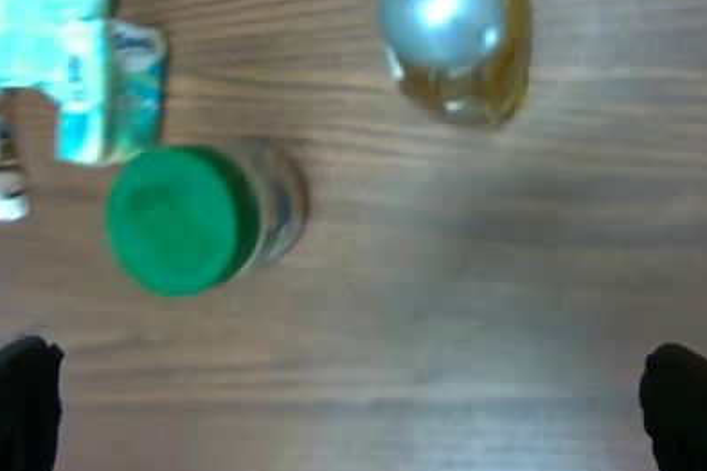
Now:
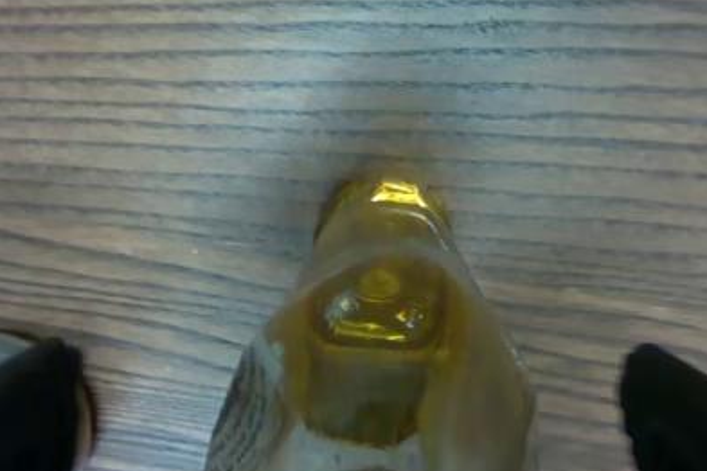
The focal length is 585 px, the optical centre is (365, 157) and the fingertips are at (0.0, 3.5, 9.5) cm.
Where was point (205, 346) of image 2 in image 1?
[368, 137]
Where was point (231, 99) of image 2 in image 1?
out of view
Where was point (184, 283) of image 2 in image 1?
[353, 96]
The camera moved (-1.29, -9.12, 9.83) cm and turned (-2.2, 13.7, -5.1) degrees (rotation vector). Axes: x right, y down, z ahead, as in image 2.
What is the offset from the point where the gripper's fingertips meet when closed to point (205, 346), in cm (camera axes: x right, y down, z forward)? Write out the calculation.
Match in image 1: (368, 137)
Lens distortion: small
With the camera's turn undone = (368, 137) rotated by (2.2, -13.7, 5.1) degrees = (228, 108)
Shift in y = 108 - 346 = -238 px
Pixels from centre = 108 - 157 = -49 px
Depth = (focal length × move down - pixels from centre × move ahead) / shift = (585 × (-9.12) - (-49) × 9.83) / (-238) = (-5335.2 - (-481.67)) / (-238) = -4853.53 / (-238) = 20.4 cm
Right of the camera = (x - centre x) × depth / focal length = (205 - 365) × 20.4 / 585 = -5.6 cm
Down from the camera = (y - centre y) × depth / focal length = (346 - 157) × 20.4 / 585 = 6.6 cm
From the fingertips = (right, down, depth) - fingertips = (-5.6, 6.6, 20.4) - (0.0, 3.5, 9.5) = (-5.6, 3.1, 10.9) cm
Between the fingers? no
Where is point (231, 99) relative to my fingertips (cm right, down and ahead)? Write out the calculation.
Match in image 1: out of view, so can't triangulate
Depth ≈ 19.6 cm
Right of the camera = (x - centre x) × depth / focal length = (231 - 365) × 19.6 / 585 = -4.5 cm
Down from the camera = (y - centre y) × depth / focal length = (99 - 157) × 19.6 / 585 = -1.9 cm
From the fingertips = (right, down, depth) - fingertips = (-4.5, -1.9, 19.6) - (0.0, 3.5, 9.5) = (-4.5, -5.4, 10.1) cm
Between the fingers? no
